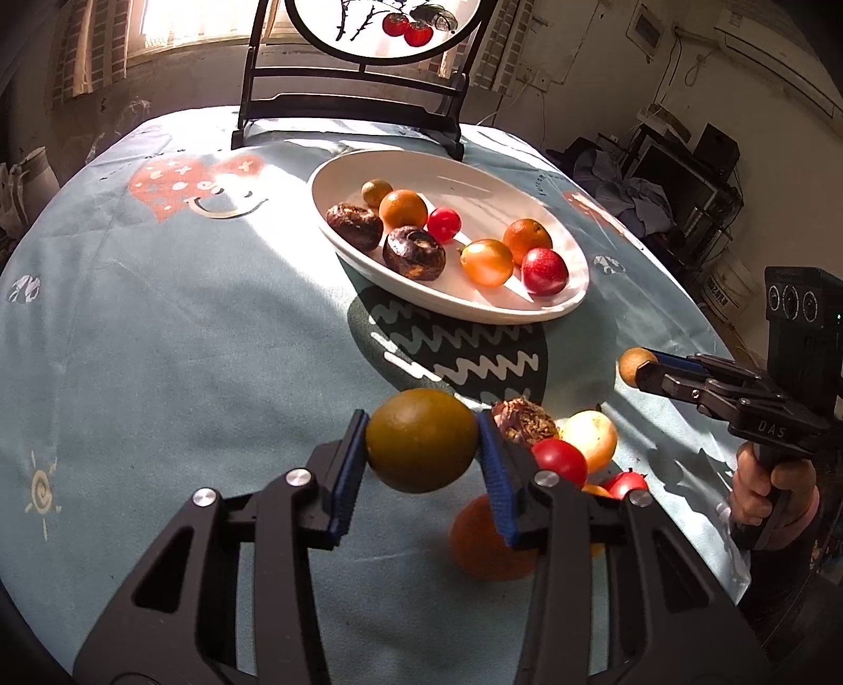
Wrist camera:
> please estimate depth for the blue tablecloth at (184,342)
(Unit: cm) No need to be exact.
Estimated at 15 centimeters.
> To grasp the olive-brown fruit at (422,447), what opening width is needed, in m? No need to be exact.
Probably around 0.04 meters.
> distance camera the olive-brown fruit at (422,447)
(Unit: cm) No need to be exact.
Estimated at 10 centimeters.
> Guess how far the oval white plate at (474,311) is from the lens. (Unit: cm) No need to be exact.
It's roughly 18 centimeters from the lens.
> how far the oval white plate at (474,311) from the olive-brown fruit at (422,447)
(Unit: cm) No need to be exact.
Estimated: 10 centimeters.
